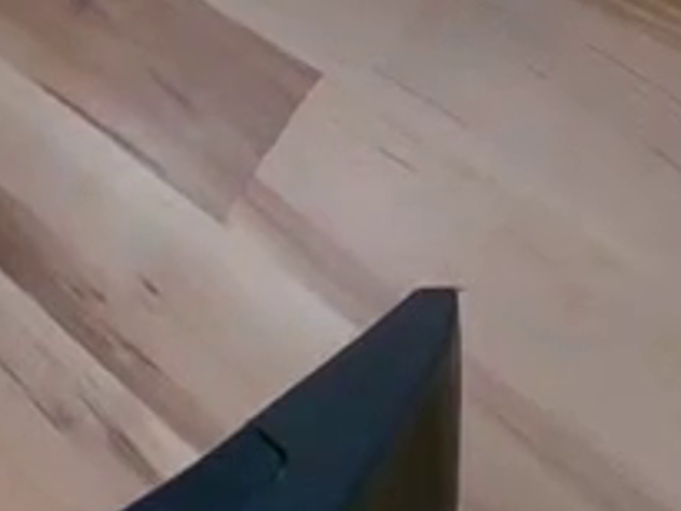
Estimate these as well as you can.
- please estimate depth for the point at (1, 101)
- It's roughly 0.321 meters from the lens.
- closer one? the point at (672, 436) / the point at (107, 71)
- Going with the point at (672, 436).
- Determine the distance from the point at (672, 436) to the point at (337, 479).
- About 0.152 meters.
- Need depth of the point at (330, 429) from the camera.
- 0.076 meters from the camera.
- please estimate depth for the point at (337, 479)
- Somewhere near 0.069 meters.
